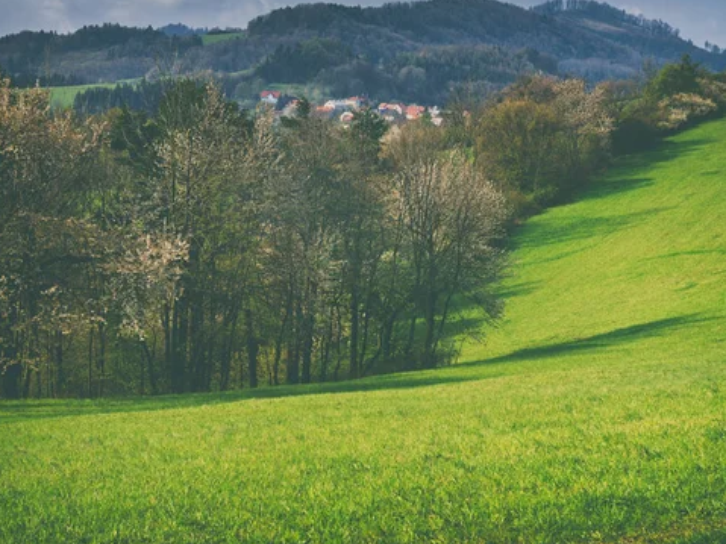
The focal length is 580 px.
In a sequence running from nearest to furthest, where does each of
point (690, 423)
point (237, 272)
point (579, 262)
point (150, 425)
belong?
1. point (690, 423)
2. point (150, 425)
3. point (237, 272)
4. point (579, 262)

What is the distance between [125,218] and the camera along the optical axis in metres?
39.0

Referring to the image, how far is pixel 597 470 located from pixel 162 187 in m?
33.7

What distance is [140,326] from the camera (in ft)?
104

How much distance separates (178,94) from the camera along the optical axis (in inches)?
1677

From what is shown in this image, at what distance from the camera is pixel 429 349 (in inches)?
1858

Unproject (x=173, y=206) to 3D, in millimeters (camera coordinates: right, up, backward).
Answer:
(-12048, 4158, -37519)

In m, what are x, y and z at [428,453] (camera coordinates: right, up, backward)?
(1.38, -3.84, -12.34)

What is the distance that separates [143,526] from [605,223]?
7292cm

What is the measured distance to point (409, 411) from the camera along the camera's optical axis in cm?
1953

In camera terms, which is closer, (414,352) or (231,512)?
(231,512)

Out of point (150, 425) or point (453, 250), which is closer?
point (150, 425)

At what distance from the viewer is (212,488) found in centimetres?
1092

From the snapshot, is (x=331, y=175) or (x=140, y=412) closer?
(x=140, y=412)

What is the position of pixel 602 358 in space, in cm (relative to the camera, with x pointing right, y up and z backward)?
(1391, -501, -3345)

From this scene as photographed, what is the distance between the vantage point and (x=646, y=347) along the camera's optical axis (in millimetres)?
34550

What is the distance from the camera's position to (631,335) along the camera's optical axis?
40057 millimetres

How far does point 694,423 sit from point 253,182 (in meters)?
32.3

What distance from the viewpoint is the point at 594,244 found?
68278mm

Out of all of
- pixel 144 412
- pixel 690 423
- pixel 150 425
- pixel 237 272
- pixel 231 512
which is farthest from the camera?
pixel 237 272

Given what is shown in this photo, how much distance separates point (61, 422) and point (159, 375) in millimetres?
21414

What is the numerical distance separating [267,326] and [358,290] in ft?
24.5

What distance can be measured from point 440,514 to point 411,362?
38741 millimetres
